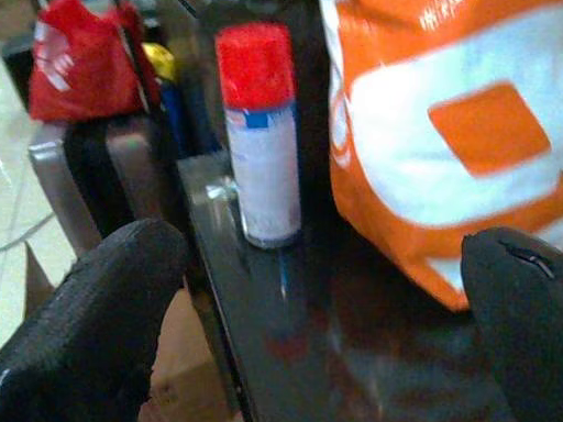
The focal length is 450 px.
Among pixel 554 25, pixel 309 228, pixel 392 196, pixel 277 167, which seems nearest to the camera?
pixel 554 25

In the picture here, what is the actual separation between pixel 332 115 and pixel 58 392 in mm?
311

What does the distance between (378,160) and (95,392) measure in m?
0.260

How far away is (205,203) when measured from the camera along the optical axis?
1.559 feet

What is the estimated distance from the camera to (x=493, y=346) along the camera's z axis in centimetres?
8.6

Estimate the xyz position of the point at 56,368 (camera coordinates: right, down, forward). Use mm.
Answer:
(-30, 21, 58)

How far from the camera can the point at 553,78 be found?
0.782 ft

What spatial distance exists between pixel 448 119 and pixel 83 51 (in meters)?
0.732

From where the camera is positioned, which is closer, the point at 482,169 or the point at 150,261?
the point at 150,261

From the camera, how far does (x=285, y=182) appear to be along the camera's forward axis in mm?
371

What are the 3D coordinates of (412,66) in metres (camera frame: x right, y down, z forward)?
(0.076, -0.083, 0.256)

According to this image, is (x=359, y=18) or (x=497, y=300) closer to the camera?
(x=497, y=300)

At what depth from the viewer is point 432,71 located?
0.249m

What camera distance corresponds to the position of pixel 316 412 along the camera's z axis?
11.15 inches

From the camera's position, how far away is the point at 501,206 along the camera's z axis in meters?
0.275

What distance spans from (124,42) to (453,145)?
0.720 metres

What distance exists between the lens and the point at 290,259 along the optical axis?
1.281 ft

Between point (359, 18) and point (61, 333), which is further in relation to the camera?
point (359, 18)

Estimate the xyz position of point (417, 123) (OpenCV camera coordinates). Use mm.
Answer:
(81, -53, 267)

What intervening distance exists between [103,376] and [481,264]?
72mm

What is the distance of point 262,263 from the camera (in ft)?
1.292

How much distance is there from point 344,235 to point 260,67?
6.73 inches

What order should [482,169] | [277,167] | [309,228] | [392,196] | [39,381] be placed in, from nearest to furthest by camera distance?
[39,381]
[482,169]
[392,196]
[277,167]
[309,228]
